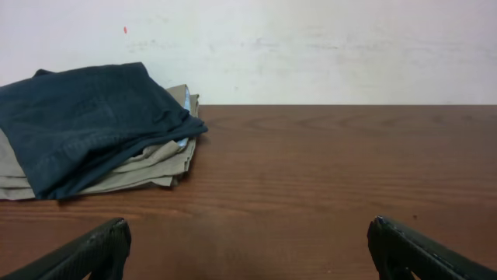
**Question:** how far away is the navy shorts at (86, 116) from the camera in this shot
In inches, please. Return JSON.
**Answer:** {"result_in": 15.8}

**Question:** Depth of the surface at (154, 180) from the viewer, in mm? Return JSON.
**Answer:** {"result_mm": 343}

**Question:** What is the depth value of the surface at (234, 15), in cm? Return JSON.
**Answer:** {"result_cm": 52.1}

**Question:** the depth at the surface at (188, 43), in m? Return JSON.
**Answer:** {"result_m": 0.541}

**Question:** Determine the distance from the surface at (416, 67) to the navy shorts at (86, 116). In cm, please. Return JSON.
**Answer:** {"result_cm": 71.2}

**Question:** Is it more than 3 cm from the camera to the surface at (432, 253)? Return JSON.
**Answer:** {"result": true}

